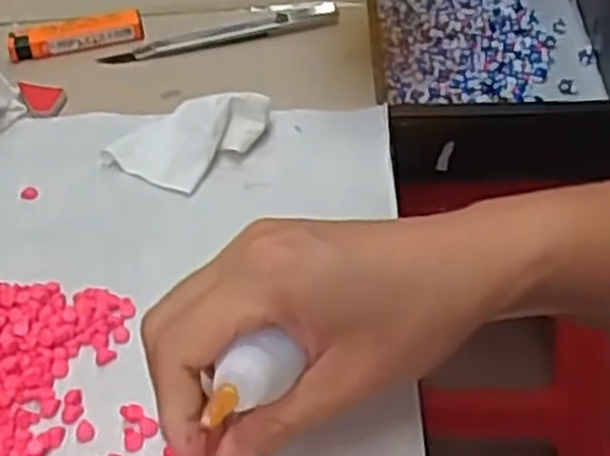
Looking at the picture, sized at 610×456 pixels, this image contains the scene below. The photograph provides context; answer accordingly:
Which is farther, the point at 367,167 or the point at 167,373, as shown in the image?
the point at 367,167

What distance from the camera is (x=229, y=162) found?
0.404 meters

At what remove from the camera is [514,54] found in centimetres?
89.9

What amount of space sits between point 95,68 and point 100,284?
19.4cm

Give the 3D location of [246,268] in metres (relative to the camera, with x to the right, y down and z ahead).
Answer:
(-0.017, 0.012, 0.244)

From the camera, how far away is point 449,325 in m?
0.250

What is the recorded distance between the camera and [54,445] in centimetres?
29.0

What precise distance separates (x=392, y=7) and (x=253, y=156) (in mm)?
656

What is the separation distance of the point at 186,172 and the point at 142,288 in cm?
7.3

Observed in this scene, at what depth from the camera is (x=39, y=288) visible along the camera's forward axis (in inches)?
13.52

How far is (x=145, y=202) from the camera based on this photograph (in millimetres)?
389

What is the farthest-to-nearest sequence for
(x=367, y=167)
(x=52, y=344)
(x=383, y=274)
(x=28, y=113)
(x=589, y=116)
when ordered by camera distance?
(x=589, y=116) → (x=28, y=113) → (x=367, y=167) → (x=52, y=344) → (x=383, y=274)

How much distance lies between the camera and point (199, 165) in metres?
0.396

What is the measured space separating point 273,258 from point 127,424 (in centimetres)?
9.3

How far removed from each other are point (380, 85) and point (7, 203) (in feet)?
0.674

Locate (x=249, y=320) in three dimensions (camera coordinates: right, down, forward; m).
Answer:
(-0.016, 0.026, 0.243)

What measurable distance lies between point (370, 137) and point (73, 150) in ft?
0.498

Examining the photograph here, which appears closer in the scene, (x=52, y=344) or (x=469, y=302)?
(x=469, y=302)

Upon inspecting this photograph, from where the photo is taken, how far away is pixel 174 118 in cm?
42.8

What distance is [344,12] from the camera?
506mm

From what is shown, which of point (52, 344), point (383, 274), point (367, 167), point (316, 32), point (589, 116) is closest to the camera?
point (383, 274)

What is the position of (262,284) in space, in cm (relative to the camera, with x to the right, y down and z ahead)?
(-1.2, 1.6, 24.1)

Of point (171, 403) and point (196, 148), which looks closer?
point (171, 403)
